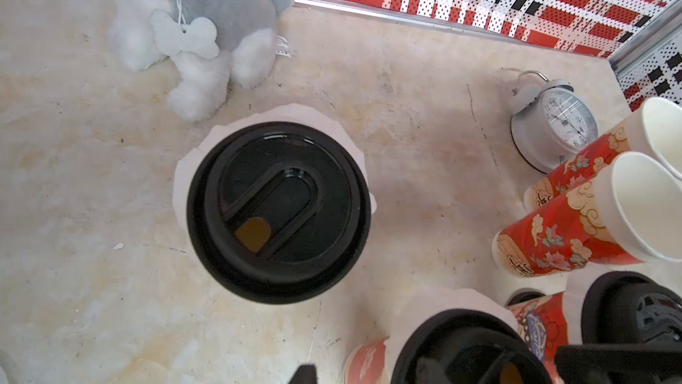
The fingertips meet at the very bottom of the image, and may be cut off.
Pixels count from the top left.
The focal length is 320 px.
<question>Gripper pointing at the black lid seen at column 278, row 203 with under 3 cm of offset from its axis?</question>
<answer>No.</answer>
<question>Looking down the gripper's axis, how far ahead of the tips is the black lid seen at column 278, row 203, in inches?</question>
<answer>Around 3 in.</answer>
